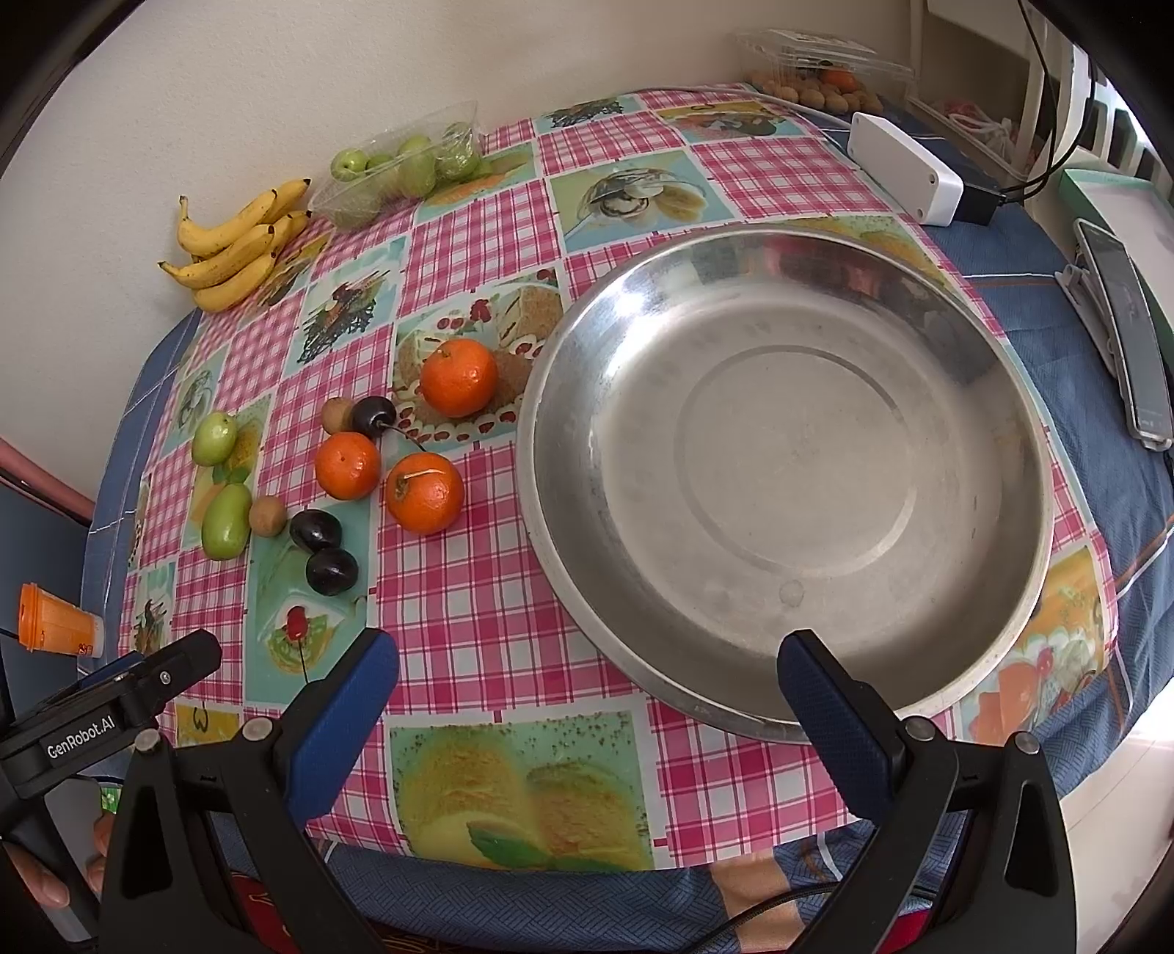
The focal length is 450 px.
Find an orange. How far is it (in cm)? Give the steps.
Location: (423, 491)
Edge pixels: (395, 522), (453, 464)
Size in pixels = sqrt((453 - 395)^2 + (522 - 464)^2) = 82 px
Actual size ≈ 3.6 cm
Depth = focal length * actual size / size in pixels = 450 * 3.6 / 82 = 19.8 cm
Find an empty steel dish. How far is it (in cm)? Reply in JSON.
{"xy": [789, 470], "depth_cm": 17.4}
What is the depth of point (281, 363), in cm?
30.2
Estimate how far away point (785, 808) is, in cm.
12.4
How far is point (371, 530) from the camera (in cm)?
21.6
